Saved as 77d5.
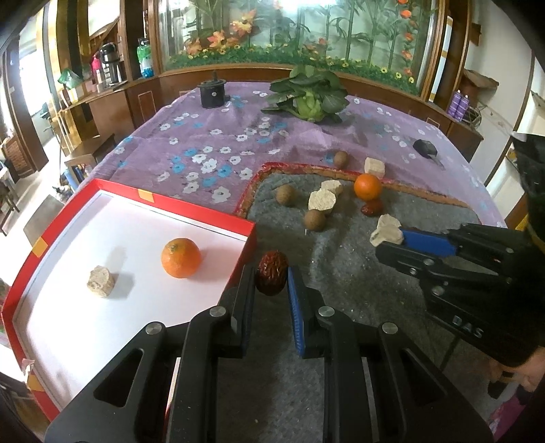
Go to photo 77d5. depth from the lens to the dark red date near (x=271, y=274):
12.1 cm
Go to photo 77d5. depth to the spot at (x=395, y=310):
15.6 cm
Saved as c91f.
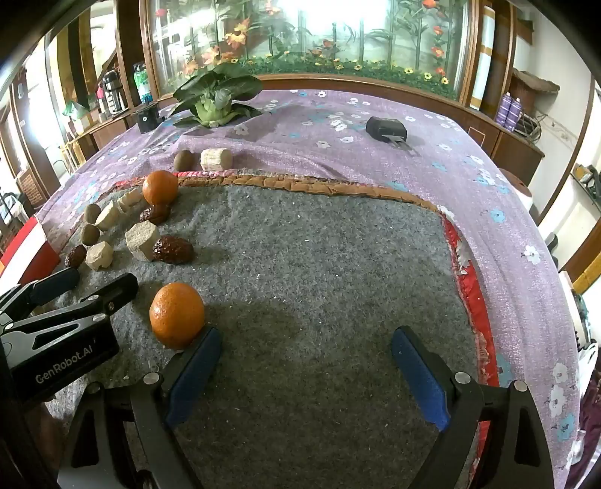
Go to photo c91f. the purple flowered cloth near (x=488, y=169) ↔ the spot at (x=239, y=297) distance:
38.1 cm
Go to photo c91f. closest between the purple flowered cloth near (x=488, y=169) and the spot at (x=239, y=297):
The spot at (x=239, y=297)
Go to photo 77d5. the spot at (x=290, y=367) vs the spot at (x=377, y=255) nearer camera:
The spot at (x=290, y=367)
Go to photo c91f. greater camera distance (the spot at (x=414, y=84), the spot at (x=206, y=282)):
The spot at (x=414, y=84)
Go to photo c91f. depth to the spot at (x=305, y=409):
9.4 cm
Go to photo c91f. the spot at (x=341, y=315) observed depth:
12.3 cm
